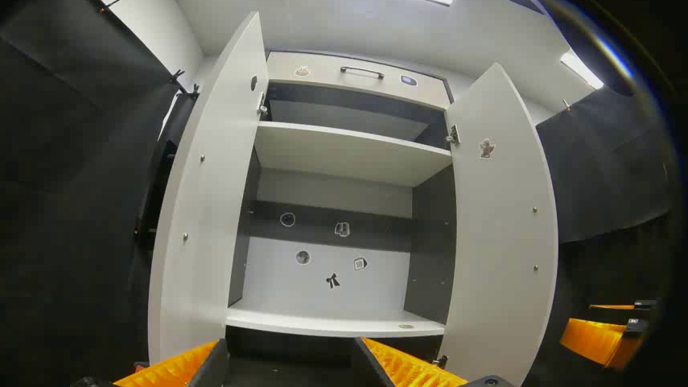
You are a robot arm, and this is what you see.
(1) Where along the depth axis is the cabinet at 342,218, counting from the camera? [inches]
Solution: I'd estimate 29.7 in.
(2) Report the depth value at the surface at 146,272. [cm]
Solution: Roughly 74.0 cm from the viewpoint.
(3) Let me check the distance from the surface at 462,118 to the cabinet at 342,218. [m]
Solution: About 0.461 m, straight-line.
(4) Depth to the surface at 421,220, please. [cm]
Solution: Around 72.9 cm.
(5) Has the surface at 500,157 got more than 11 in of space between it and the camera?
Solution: yep
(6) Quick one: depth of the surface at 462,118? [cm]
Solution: It's about 54.9 cm away.
